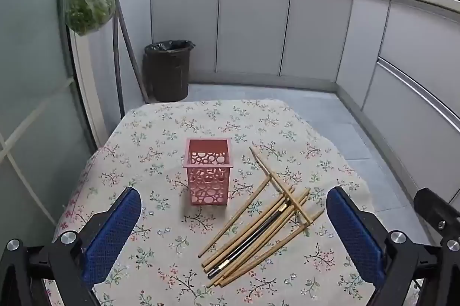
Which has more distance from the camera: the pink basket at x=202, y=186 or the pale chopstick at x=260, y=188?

When the pale chopstick at x=260, y=188 and the pink basket at x=202, y=186 are compared by camera distance, the farther is the pale chopstick.

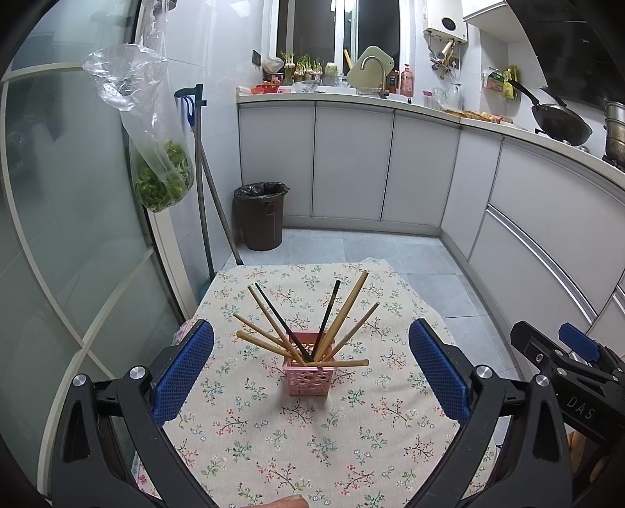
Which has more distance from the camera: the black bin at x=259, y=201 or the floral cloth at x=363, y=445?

When the floral cloth at x=363, y=445 and the black bin at x=259, y=201 are compared by camera distance, the farther is the black bin.

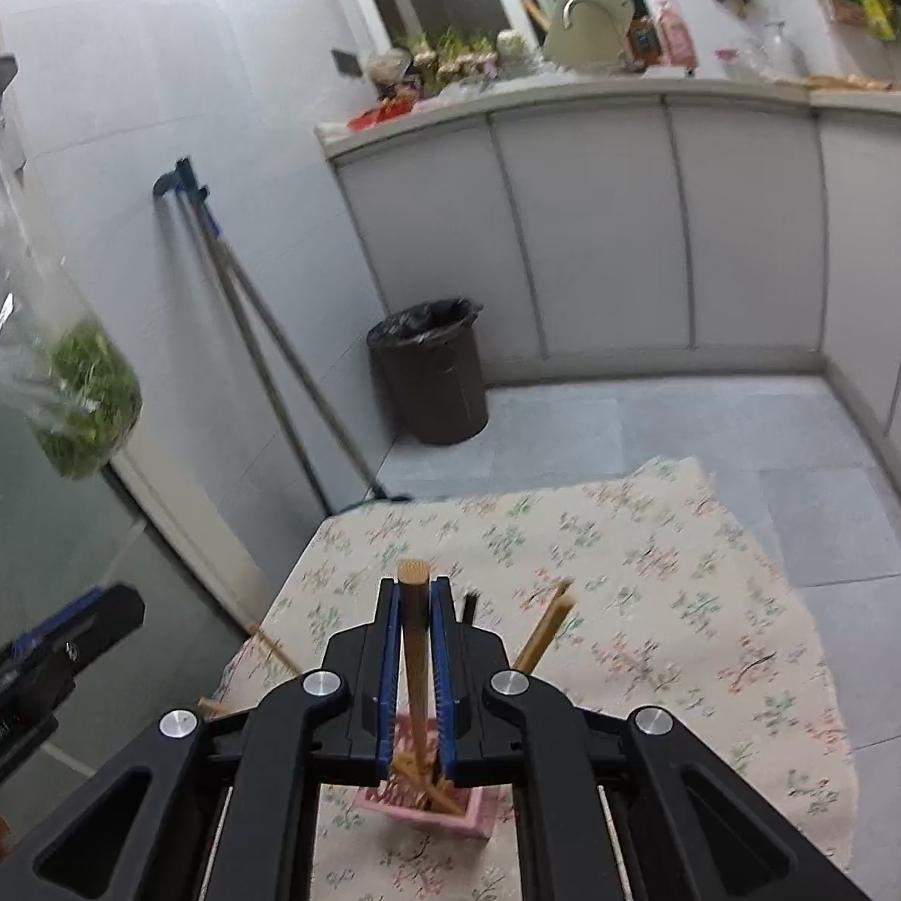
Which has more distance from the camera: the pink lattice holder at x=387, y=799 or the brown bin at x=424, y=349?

When the brown bin at x=424, y=349 and the pink lattice holder at x=387, y=799 are compared by camera distance, the farther is the brown bin.

